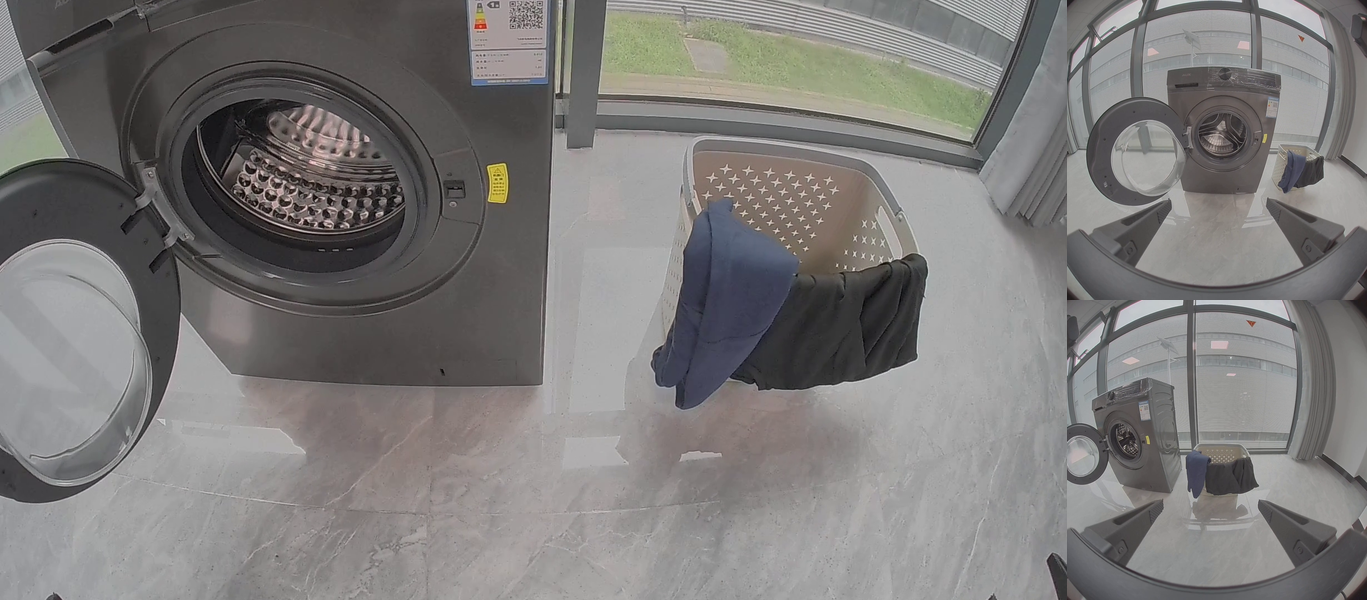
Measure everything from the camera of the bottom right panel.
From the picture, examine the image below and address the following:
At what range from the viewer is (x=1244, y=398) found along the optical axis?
3.917ft

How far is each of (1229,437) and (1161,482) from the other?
1025mm

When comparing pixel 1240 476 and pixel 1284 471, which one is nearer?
pixel 1240 476

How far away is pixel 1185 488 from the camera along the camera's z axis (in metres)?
0.827

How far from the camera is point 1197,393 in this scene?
1132 millimetres

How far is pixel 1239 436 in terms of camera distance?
1.403m

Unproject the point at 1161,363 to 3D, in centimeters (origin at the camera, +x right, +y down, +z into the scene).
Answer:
(-65.6, -107.7, 89.7)

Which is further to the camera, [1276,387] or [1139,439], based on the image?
[1276,387]

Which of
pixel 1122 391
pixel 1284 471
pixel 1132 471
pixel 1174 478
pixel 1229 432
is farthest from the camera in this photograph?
pixel 1229 432

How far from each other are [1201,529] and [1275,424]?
1.526 m

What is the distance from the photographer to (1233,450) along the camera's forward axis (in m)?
0.845

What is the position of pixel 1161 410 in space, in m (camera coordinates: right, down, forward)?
(-0.360, -0.261, 0.585)

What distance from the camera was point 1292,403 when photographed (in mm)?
1233

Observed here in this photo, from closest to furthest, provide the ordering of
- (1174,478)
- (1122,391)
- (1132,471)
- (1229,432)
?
(1122,391), (1132,471), (1174,478), (1229,432)

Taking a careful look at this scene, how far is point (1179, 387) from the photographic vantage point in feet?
3.476

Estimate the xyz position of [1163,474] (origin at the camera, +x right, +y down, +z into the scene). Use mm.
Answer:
(-372, 173, 651)

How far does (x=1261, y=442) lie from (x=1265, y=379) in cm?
87.5

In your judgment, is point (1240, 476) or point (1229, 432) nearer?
point (1240, 476)

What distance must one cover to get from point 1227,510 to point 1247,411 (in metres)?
1.154

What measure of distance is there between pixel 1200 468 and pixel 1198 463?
29 mm

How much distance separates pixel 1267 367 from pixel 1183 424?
52.89 inches

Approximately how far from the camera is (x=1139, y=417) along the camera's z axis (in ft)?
1.540

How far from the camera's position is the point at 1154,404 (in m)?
0.495
